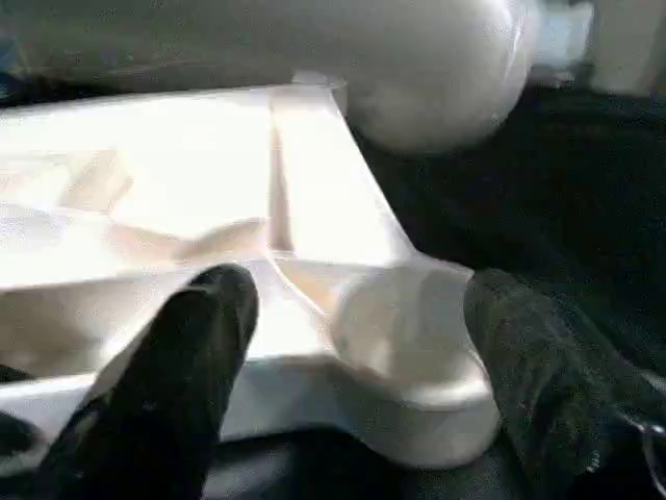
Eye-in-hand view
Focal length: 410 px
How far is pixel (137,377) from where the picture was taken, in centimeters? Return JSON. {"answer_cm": 6.5}
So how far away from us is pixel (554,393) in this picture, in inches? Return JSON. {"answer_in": 2.7}
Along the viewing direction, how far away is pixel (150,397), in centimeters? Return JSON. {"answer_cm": 6.3}
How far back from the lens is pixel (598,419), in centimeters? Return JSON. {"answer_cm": 5.9}
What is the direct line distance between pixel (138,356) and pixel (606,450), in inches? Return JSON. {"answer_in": 2.9}
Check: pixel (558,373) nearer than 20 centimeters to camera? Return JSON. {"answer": true}
